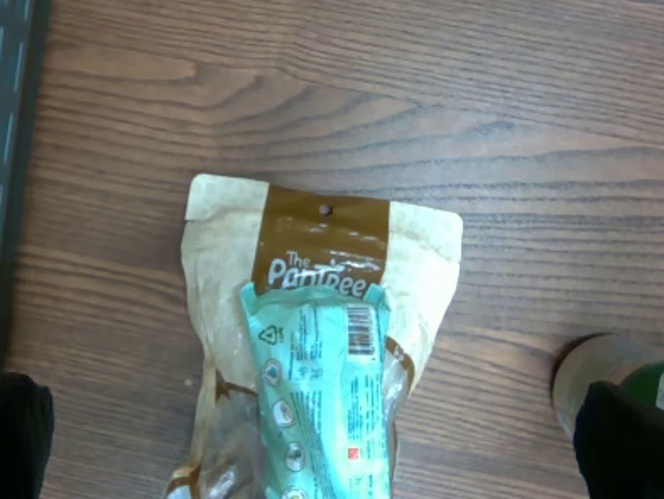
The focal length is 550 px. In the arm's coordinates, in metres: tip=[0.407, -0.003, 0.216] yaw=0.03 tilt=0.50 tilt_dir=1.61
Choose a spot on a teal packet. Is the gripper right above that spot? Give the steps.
Teal packet: at (318, 329)
Where the gripper would land: (308, 294)
Gap right in the picture ≈ 0.006 m
Gap up in the picture ≈ -0.016 m
Picture right, in the arm's axes = (cos(yaw), sin(yaw)) = (cos(0.03), sin(0.03)) = (1.000, 0.030)
Picture up, in the arm's axes = (-sin(yaw), cos(yaw)) = (-0.030, 1.000)
Move = gap right × picture right + gap up × picture up = 0.006 × (1.000, 0.030) + (-0.016) × (-0.030, 1.000) = (0.006, -0.016) m
New position = tip + move = (0.407, -0.003) + (0.006, -0.016) = (0.413, -0.019) m
Length of the move = √(0.006² + (-0.016)²) = 0.017 m
Lined up (within 0.02 m)? 0.017 < 0.02, so yes
